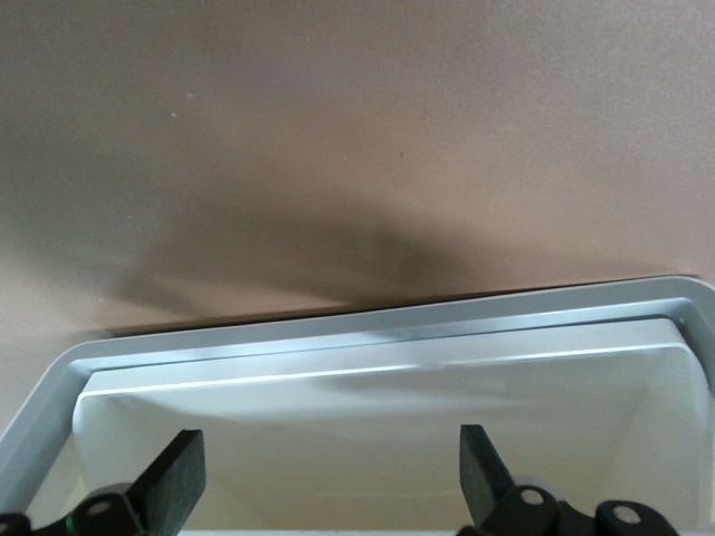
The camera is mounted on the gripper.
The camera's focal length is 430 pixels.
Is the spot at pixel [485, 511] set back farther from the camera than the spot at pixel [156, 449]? nope
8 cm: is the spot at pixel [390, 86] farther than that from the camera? yep
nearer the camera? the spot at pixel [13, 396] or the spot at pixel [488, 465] the spot at pixel [488, 465]
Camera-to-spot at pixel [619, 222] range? 14.2 cm
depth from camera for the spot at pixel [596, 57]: 10.7 cm
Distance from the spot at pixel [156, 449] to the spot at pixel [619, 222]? 22.7 cm
